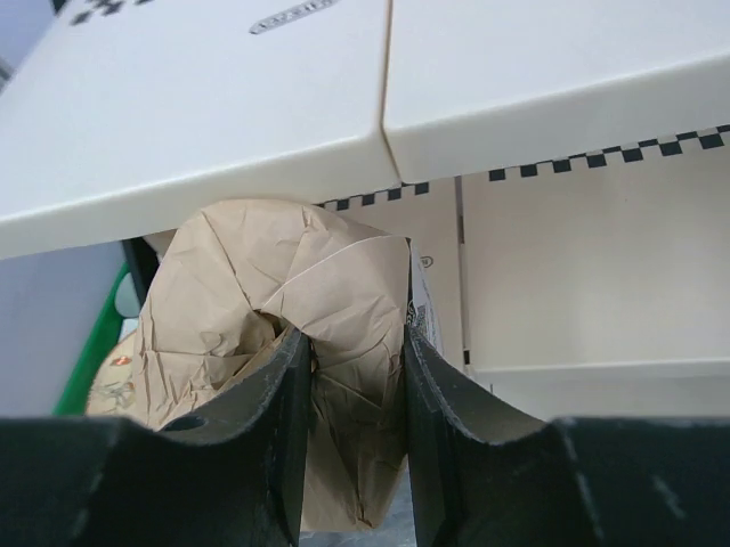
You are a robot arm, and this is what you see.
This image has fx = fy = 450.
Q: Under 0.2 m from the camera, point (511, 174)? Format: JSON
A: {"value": false}
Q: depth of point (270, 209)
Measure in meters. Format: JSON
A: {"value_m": 0.138}
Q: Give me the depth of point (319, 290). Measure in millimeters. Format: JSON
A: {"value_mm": 130}
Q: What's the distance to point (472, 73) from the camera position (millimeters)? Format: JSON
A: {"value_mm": 121}
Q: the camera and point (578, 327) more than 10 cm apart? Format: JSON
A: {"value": true}
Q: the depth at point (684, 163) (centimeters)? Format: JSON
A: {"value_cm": 31.2}
